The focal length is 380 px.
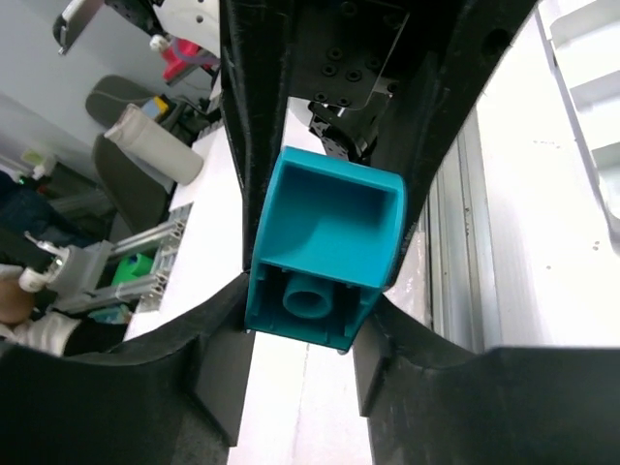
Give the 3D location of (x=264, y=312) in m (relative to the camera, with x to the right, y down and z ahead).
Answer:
(-0.017, 0.026, 0.117)

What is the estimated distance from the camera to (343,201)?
3.93 inches

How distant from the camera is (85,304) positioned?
2.785 feet

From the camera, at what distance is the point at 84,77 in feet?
7.704

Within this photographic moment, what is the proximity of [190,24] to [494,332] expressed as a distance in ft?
1.366

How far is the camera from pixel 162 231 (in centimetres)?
77.8

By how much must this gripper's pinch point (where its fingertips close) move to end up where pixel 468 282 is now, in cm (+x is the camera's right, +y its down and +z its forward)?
(15.6, 3.4, 23.1)

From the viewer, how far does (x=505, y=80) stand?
1.520 ft

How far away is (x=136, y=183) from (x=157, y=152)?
1.182 m

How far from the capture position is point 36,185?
2.343 m

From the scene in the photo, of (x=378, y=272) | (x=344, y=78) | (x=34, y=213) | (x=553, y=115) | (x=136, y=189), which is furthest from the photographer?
(x=34, y=213)

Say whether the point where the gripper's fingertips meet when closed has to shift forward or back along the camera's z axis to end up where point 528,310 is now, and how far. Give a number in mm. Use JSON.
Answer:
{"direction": "forward", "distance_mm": 179}

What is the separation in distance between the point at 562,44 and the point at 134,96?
2.703 metres

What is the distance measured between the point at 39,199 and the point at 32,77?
776 mm

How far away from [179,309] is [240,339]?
583 millimetres

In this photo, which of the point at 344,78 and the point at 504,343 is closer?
the point at 344,78

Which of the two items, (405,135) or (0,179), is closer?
(405,135)

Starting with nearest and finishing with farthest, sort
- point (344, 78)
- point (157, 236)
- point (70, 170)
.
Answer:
1. point (344, 78)
2. point (157, 236)
3. point (70, 170)

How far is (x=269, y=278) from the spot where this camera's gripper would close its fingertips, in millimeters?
35

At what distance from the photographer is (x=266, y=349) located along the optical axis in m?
0.491

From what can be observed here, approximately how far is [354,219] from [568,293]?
302 millimetres

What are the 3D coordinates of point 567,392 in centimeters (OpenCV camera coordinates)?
(2.1, 1.3, 3.1)

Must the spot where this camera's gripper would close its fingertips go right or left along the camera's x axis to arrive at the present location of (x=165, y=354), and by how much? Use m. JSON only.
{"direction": "left", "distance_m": 0.022}

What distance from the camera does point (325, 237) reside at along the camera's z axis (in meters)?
0.096

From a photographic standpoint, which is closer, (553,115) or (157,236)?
(553,115)

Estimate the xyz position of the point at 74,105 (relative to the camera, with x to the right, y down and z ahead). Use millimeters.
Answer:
(-1536, -783, 2362)

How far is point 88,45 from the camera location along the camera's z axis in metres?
2.301
